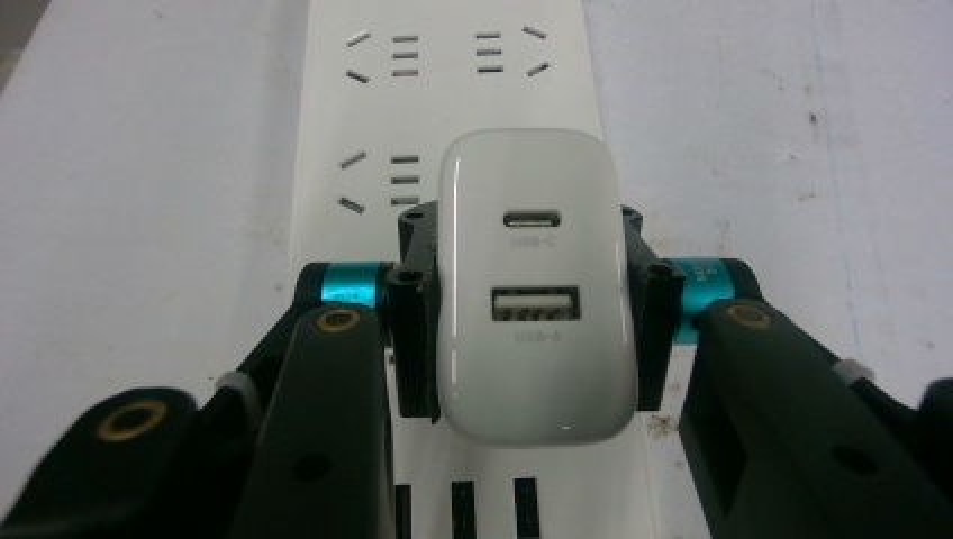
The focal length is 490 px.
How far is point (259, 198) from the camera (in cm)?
16.4
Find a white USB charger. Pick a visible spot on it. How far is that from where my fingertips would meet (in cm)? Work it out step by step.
Where the fingertips would meet: at (514, 297), depth ≈ 11.2 cm
White USB charger: at (533, 279), depth ≈ 8.4 cm
Ahead = object depth − fingertip depth = 8.4 − 11.2 = -2.8 cm
Right of the fingertips ≈ 0.1 cm
Down from the fingertips ≈ -0.5 cm
Distance = √(ahead² + right² + down²) = √((-2.8)² + 0.1² + (-0.5)²) = 2.8 cm
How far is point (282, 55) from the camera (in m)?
0.183
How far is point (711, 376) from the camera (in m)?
0.072
